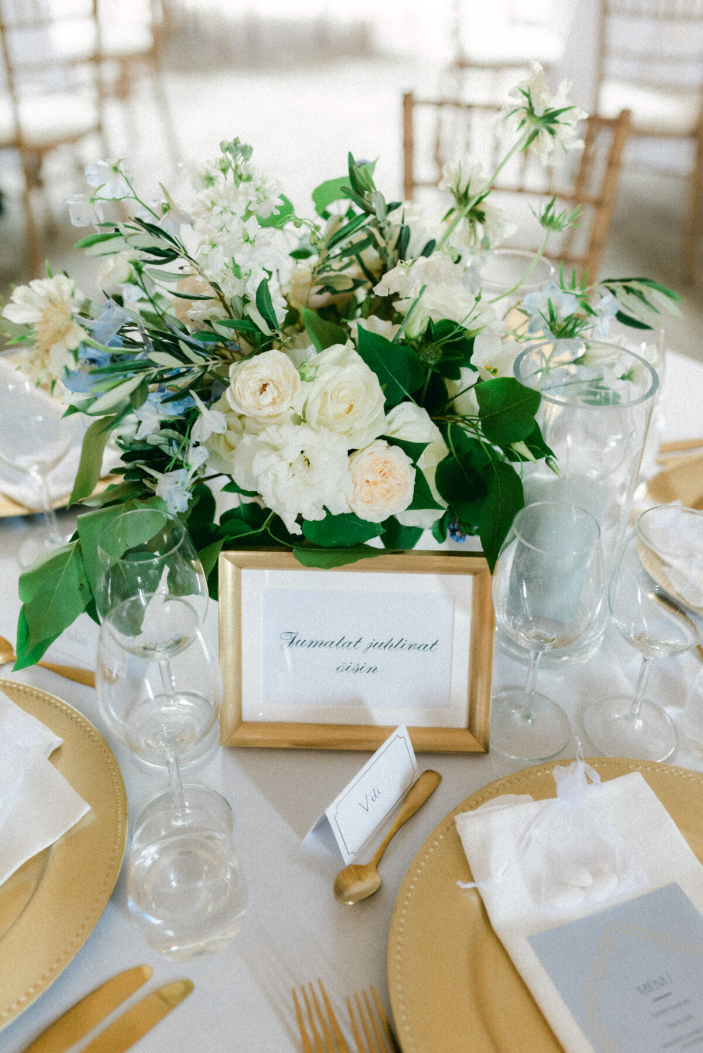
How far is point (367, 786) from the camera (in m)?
0.784
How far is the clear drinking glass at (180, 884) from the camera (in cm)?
75.2
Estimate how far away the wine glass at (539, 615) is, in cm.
81.2
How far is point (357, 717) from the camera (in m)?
0.852
